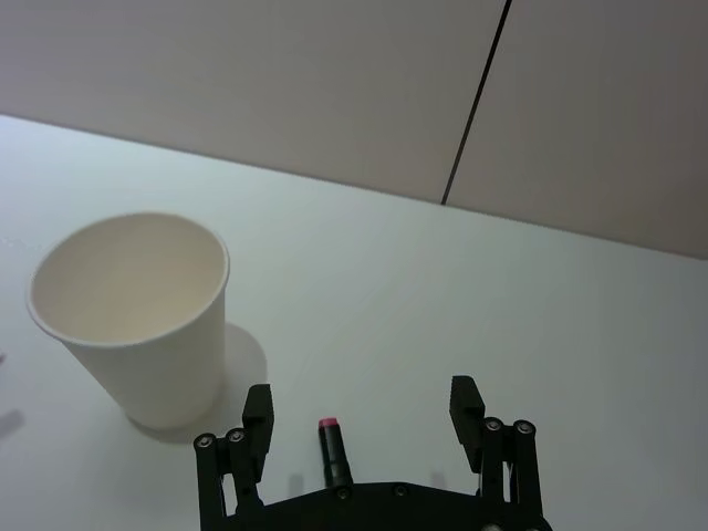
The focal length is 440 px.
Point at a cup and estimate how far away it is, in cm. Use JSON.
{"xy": [128, 292], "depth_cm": 26.0}
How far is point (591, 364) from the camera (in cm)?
35.2
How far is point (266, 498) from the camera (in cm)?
26.2
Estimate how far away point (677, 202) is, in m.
0.416
